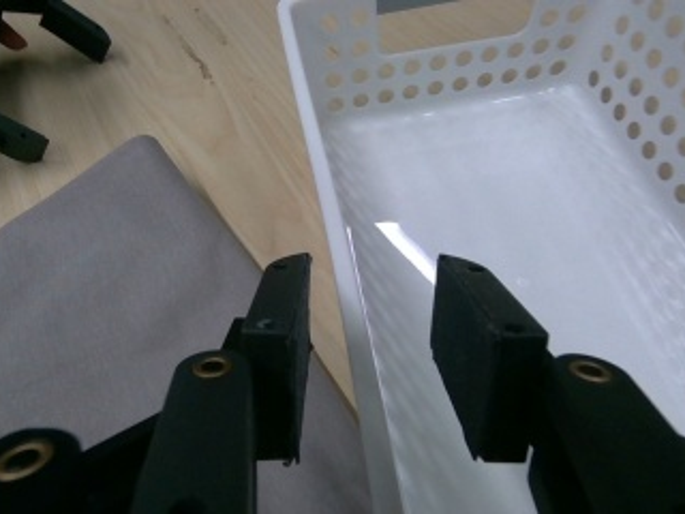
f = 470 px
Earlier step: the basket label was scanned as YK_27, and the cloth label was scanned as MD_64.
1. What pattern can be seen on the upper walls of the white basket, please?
Rows of round holes
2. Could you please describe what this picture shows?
A black gripper is held above a wooden surface, with a white plastic basket on the right, a grey cloth on the left, and parts of another black device at the upper left.
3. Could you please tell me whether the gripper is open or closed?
The gripper is open.
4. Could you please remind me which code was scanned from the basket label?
The basket label was scanned as YK_27.
5. quick q: the cloth at 67,298 under 10 centimeters from the cam?
Nope.
